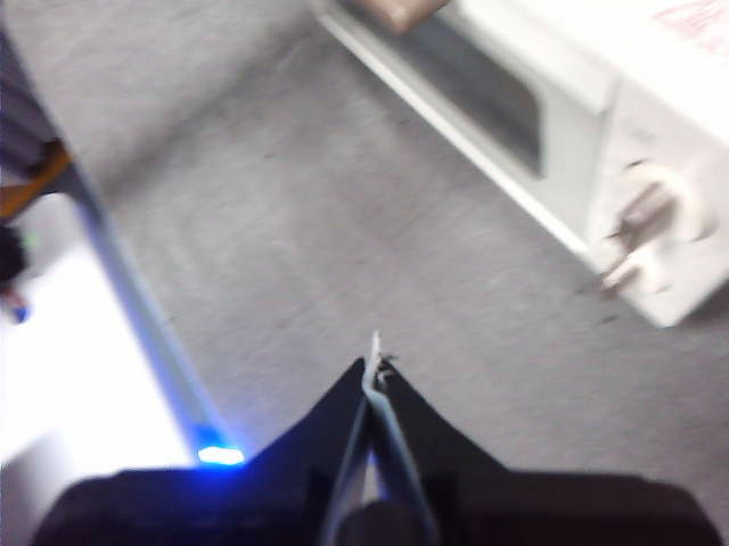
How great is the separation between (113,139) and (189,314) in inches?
8.49

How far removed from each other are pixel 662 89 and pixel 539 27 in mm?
48

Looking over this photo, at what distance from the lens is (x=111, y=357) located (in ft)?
1.411

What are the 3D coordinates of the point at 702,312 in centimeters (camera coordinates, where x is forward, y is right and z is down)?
(31.1, 19.8, 2.5)

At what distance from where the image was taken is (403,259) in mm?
379

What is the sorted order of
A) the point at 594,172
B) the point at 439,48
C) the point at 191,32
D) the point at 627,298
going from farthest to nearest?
the point at 191,32, the point at 627,298, the point at 439,48, the point at 594,172

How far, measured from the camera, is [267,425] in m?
0.372

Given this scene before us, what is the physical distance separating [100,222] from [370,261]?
281 millimetres

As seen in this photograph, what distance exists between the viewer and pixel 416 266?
0.374 meters

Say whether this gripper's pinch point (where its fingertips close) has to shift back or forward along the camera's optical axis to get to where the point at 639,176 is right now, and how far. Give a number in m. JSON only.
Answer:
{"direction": "forward", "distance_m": 0.057}

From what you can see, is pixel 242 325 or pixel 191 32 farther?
pixel 191 32

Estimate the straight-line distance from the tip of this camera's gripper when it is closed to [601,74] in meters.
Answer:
0.121

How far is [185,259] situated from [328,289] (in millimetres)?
137

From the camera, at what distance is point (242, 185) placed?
0.444 m

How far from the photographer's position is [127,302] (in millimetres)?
454

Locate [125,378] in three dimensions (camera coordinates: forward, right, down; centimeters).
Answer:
(41.9, -20.1, 8.7)

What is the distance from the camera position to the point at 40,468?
41.4cm

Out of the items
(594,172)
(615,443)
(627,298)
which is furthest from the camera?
(627,298)

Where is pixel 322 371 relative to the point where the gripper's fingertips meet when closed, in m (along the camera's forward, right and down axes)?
(0.238, -0.037, 0.047)

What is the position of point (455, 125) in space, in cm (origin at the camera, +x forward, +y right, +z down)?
(33.7, 5.3, -9.6)

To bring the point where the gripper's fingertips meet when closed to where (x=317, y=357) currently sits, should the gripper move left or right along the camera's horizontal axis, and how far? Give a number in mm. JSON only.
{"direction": "left", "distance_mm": 41}

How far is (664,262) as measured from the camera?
0.228 metres

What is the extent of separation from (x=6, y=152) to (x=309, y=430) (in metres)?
1.920

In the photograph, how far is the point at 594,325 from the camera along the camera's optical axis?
1.074 feet

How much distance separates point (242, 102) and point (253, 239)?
13.9 centimetres

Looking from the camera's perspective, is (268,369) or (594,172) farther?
(268,369)

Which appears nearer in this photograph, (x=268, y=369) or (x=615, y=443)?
(x=615, y=443)
